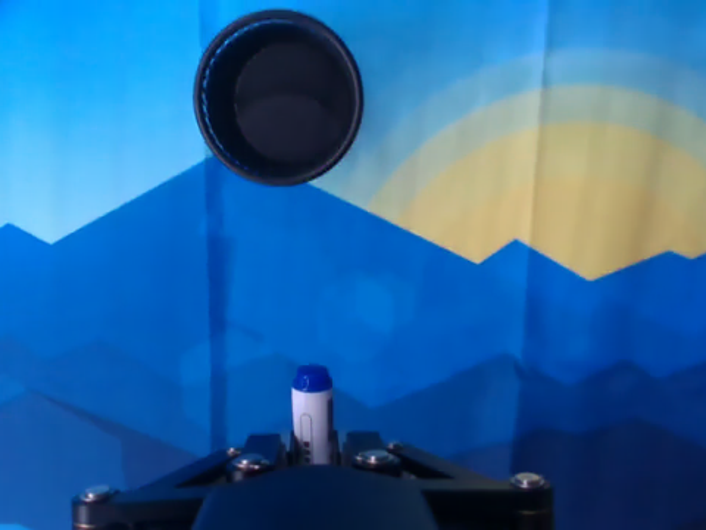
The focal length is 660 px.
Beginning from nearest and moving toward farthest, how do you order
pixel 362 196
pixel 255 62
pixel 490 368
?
pixel 255 62 < pixel 362 196 < pixel 490 368

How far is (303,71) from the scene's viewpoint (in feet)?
1.336

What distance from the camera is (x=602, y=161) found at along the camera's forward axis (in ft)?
1.470

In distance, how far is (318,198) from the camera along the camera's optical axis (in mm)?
443

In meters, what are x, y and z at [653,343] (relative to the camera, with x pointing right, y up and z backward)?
(0.210, -0.055, -0.477)

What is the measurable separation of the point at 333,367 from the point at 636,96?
269mm

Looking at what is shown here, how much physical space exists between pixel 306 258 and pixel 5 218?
20.3 cm

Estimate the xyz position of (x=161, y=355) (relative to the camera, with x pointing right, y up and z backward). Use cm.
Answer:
(-13.5, -6.3, -46.1)

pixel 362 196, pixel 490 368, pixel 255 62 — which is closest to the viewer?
pixel 255 62

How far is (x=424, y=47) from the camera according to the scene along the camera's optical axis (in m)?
0.425

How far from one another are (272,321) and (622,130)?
0.266 metres

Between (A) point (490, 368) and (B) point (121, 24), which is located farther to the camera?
(A) point (490, 368)

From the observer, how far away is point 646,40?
1.419 feet

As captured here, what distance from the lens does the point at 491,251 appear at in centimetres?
45.7

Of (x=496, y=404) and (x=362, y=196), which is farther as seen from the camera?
(x=496, y=404)

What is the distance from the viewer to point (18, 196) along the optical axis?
1.421ft

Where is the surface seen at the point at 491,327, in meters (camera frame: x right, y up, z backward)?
(0.097, -0.044, -0.469)

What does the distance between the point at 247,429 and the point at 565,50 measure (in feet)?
1.093

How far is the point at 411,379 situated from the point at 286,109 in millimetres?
205

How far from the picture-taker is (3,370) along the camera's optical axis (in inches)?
18.03

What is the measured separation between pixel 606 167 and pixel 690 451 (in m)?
0.219

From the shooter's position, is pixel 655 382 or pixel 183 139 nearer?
pixel 183 139

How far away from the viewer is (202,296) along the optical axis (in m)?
0.454
